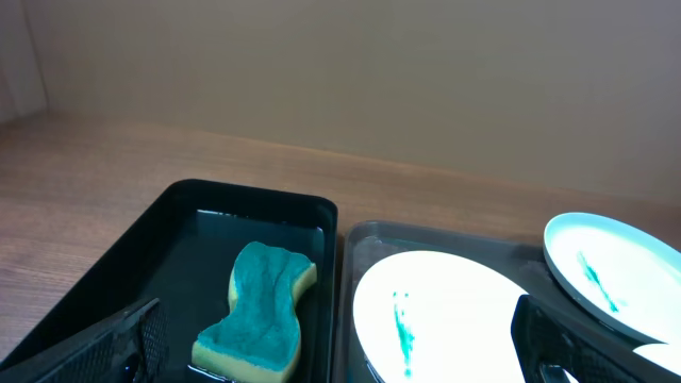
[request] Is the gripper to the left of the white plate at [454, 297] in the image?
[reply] yes
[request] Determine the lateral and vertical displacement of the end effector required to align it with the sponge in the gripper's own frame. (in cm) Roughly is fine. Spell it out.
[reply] left: six centimetres / down: twelve centimetres
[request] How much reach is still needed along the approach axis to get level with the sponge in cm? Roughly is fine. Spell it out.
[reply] nine centimetres
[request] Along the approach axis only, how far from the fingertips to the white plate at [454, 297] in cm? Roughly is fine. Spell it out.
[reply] nineteen centimetres
